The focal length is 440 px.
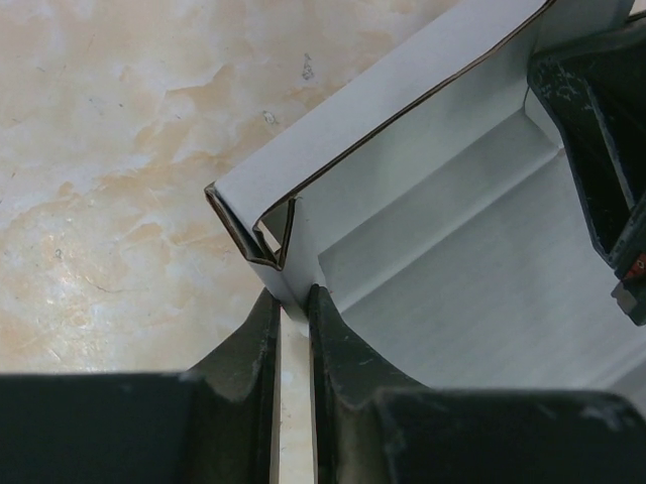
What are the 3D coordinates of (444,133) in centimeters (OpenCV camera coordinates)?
(4.6, -4.2, 17.0)

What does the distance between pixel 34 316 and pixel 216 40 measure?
0.442 ft

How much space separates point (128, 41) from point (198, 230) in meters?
0.080

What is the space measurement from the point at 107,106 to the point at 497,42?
142mm

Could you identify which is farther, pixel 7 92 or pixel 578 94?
pixel 7 92

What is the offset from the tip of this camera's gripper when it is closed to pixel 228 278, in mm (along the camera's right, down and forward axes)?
(-30, -4, 31)

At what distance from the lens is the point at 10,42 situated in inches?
6.38

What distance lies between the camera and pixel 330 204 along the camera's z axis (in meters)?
0.157

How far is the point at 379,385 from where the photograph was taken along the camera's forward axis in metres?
0.073

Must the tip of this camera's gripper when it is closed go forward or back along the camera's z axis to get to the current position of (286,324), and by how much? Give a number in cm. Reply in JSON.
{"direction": "forward", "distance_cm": 3.6}

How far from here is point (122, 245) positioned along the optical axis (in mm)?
174

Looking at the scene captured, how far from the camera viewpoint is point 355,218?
6.91 inches

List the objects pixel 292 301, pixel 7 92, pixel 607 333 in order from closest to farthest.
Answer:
pixel 292 301 < pixel 7 92 < pixel 607 333

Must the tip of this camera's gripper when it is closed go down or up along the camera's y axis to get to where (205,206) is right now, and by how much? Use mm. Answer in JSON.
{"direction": "up", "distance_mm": 34}

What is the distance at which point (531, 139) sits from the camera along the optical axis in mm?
187

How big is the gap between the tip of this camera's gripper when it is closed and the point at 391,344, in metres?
0.053

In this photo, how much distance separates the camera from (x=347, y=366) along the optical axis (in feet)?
0.272

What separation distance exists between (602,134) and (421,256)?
7.4 cm

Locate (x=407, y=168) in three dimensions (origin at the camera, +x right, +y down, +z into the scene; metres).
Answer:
(0.032, -0.028, 0.172)

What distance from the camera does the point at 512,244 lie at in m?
0.184

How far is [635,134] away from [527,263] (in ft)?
0.243

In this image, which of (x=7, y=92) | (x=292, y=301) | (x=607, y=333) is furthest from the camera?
(x=607, y=333)

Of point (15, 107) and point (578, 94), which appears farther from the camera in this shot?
point (15, 107)

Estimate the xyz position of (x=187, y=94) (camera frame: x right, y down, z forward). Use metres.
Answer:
(-0.055, -0.060, 0.172)

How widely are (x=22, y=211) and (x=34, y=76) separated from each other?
5.4 centimetres

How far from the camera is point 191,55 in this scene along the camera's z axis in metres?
0.171
